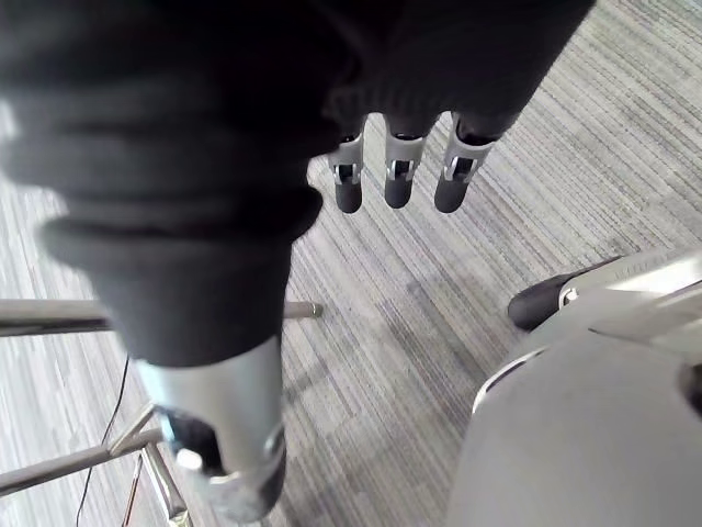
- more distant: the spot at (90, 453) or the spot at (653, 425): the spot at (90, 453)
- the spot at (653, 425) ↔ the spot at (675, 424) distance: 0.005m
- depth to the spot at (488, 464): 0.115m
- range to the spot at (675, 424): 0.085m
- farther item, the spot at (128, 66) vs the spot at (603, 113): the spot at (603, 113)
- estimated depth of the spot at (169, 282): 0.056m
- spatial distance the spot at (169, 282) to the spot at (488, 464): 0.118m
